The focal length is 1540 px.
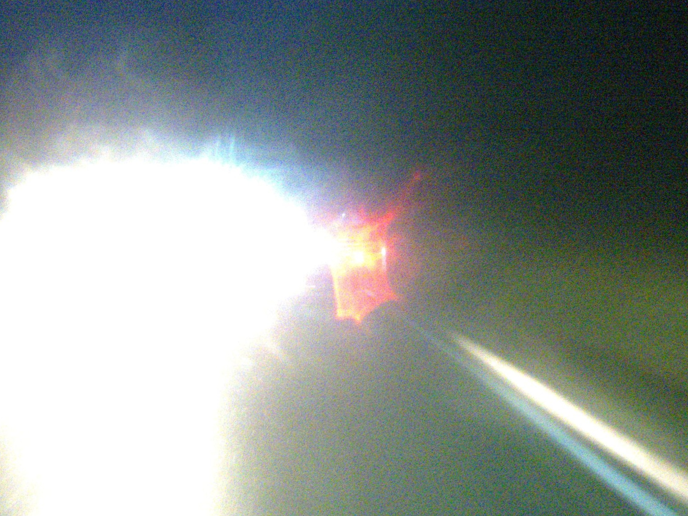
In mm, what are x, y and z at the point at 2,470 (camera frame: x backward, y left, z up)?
(-9536, 2115, -1305)

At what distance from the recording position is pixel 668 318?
17586mm

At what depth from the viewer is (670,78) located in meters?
31.3

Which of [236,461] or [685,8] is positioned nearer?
[236,461]

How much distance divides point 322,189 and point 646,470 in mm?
17669

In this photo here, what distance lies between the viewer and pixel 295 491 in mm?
9022

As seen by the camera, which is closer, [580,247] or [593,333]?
[593,333]

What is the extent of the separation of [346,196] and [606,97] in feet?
32.6

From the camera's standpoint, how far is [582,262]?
26086mm

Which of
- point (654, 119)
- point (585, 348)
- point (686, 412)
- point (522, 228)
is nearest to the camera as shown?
point (686, 412)

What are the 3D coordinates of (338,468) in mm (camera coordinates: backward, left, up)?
(-10112, 34, -1372)

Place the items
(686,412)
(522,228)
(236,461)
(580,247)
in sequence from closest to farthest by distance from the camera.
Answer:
1. (236,461)
2. (686,412)
3. (580,247)
4. (522,228)

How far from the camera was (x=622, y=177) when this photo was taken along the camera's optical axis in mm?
34147

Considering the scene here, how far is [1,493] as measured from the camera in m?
8.89

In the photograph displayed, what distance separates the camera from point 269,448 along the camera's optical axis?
10.8 metres

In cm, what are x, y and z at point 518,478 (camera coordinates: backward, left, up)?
(-951, -108, -135)

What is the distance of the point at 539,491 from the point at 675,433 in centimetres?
155

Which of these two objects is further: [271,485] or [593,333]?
[593,333]

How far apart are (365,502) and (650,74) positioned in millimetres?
23821

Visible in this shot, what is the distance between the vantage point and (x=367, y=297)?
26986 mm

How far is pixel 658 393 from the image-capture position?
42.3 ft

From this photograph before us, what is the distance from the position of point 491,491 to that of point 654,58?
2361 cm

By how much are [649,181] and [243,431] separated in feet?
68.5
